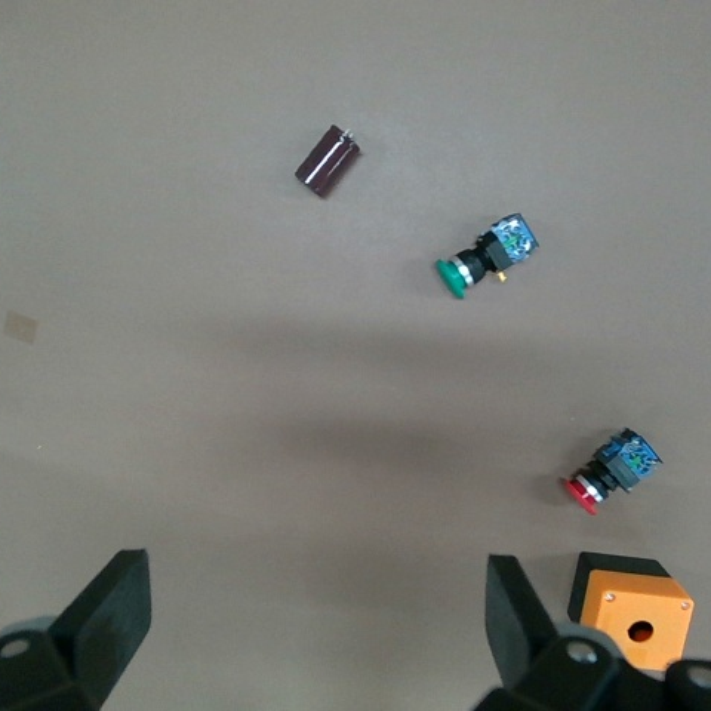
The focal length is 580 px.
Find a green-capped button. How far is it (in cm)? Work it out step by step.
Pixel: (488, 255)
Opposite edges: (446, 287), (531, 230)
Apparent size = sqrt((531 - 446)**2 + (287 - 230)**2) = 102 px
Physical size ~ 8.1 cm
Depth = focal length * physical size / apparent size = 580 * 8.1 / 102 = 46.1 cm
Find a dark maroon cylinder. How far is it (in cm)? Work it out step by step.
Pixel: (328, 162)
Opposite edges: (308, 187), (350, 133)
Apparent size = sqrt((350 - 308)**2 + (187 - 133)**2) = 68 px
Physical size ~ 5.4 cm
Depth = focal length * physical size / apparent size = 580 * 5.4 / 68 = 46.1 cm
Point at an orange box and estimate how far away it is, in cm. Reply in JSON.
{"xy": [631, 611], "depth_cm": 48.3}
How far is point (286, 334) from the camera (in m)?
0.514
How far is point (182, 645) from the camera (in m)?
0.583
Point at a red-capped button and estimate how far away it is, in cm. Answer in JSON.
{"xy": [609, 471], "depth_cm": 50.2}
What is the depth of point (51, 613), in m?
0.584
